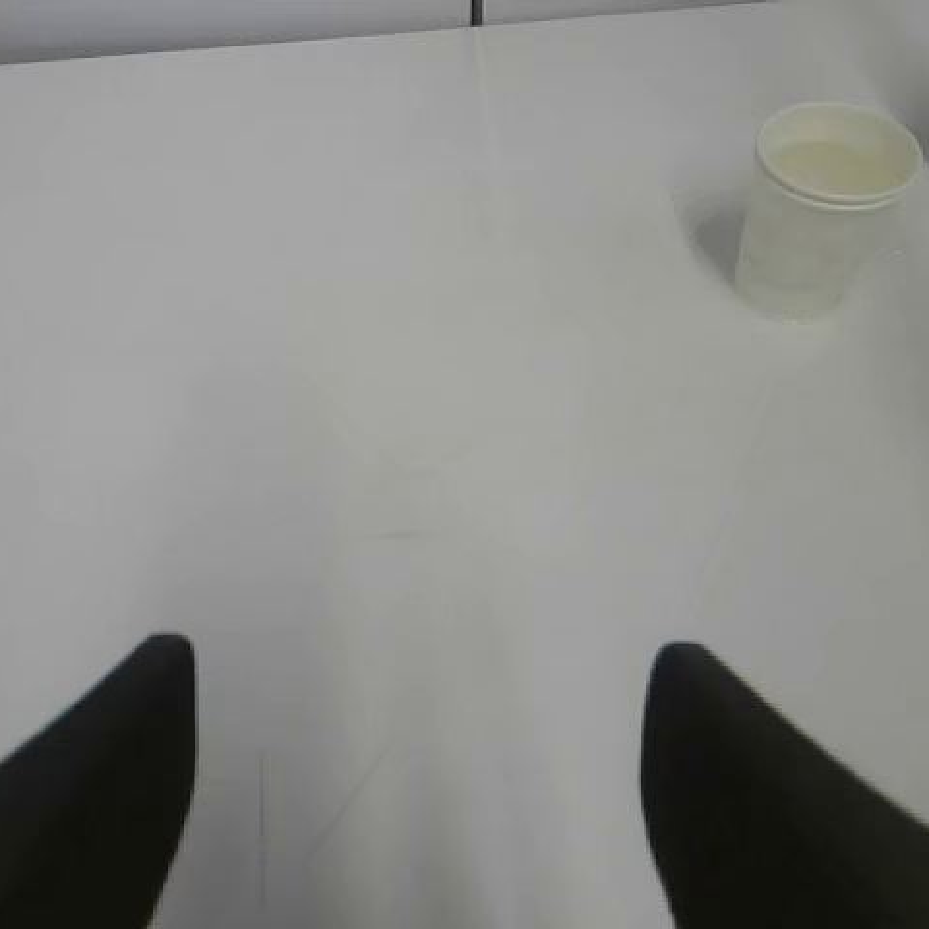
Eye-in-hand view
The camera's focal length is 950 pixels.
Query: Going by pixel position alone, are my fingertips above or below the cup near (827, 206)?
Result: below
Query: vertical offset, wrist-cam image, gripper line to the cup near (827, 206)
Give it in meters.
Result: 0.015 metres up
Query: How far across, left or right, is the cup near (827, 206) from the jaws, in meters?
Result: 0.176 metres right
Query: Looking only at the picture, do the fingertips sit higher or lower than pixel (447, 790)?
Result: higher
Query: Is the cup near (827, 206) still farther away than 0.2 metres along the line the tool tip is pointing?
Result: yes
